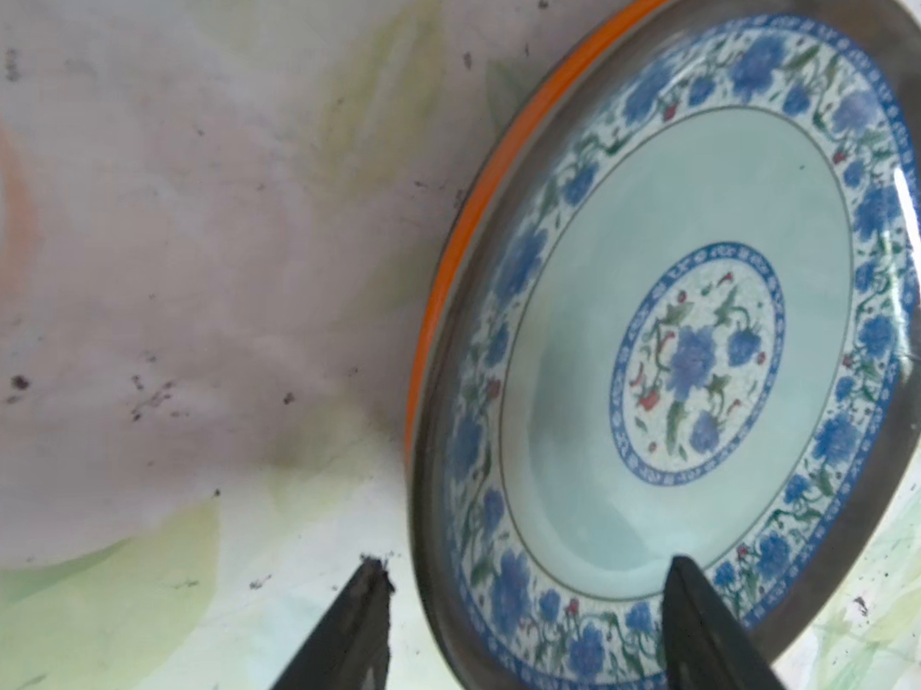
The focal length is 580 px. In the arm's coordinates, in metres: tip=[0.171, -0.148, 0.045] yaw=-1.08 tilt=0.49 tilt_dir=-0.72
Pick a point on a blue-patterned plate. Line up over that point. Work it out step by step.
Blue-patterned plate: at (689, 324)
Going straight down, the gripper lands at: (486, 536)
Gap right in the picture ≈ 0.055 m
Gap up in the picture ≈ 0.026 m
Picture right, in the arm's axes = (cos(yaw), sin(yaw)) = (cos(-1.08), sin(-1.08)) = (0.471, -0.882)
Picture up, in the arm's axes = (-sin(yaw), cos(yaw)) = (0.882, 0.471)
Move = gap right * picture right + gap up * picture up = 0.055 * (0.471, -0.882) + 0.026 * (0.882, 0.471) = (0.049, -0.036) m
New position = tip + move = (0.171, -0.148) + (0.049, -0.036) = (0.220, -0.184) m
Distance to move = sqrt(0.049^2 + (-0.036)^2) = 0.061 m
Lined up to begin with (within 0.02 m)? 0.061 >= 0.02, so no
